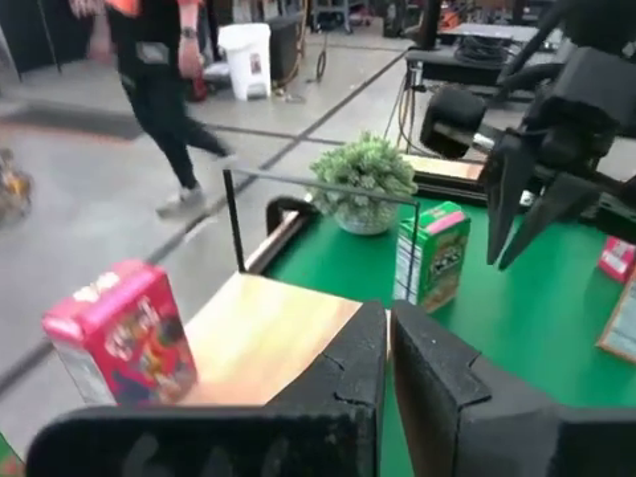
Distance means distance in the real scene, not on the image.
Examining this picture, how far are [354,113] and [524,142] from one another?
3.522 metres

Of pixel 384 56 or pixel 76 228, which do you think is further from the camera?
pixel 384 56

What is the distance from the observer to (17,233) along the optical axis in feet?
7.434

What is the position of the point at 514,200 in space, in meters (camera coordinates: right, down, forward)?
(0.135, -0.026, 0.284)

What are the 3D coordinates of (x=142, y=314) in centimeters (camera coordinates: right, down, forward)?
(-12.3, 5.4, 31.0)

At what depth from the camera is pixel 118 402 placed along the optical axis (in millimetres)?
304

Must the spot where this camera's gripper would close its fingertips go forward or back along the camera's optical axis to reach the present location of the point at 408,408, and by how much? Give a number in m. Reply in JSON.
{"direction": "back", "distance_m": 0.026}

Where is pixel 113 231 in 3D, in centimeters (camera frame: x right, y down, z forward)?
(-103.8, -3.6, 225.8)

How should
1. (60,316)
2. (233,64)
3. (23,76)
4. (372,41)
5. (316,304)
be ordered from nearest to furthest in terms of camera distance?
(60,316) < (316,304) < (233,64) < (23,76) < (372,41)

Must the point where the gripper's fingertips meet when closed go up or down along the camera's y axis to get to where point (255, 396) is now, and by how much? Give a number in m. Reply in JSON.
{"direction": "down", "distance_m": 0.115}

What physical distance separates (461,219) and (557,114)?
0.608 ft

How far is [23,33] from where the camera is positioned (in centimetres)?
454.0

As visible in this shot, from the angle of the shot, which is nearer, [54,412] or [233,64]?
[54,412]

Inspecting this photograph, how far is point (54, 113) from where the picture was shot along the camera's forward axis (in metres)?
3.859

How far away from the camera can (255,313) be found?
1.489 ft

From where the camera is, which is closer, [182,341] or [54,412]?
[182,341]

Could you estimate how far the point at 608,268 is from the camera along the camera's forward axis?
538 millimetres

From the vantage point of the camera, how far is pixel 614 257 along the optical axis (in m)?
0.529

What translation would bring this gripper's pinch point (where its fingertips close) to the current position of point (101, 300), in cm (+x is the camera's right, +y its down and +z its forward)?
(-16.0, 2.1, 18.4)

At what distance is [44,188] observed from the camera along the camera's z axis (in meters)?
2.696

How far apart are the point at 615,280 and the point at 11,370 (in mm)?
1770

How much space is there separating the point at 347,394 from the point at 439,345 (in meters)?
0.024

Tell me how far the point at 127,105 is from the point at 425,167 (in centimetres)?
385.0

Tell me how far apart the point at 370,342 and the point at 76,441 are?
0.051 m

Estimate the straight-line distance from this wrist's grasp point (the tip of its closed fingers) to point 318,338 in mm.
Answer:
320

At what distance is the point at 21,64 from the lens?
4.614 metres

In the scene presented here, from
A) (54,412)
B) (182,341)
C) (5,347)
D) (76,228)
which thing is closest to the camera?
(182,341)
